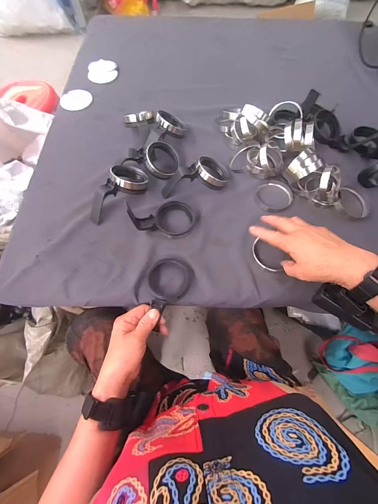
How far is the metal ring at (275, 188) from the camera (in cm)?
46.1
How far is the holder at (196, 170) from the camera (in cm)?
44.6
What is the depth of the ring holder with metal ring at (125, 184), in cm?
43.2
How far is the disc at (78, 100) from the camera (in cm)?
58.6
